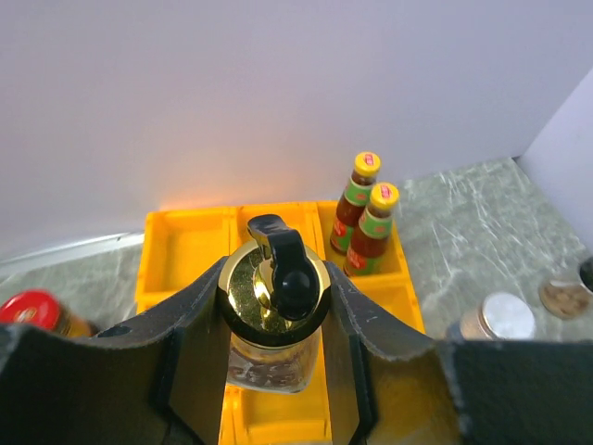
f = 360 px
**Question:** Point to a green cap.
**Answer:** I can't find the green cap in this picture.

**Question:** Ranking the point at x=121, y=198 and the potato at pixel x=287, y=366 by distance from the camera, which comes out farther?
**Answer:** I can't see the potato here.

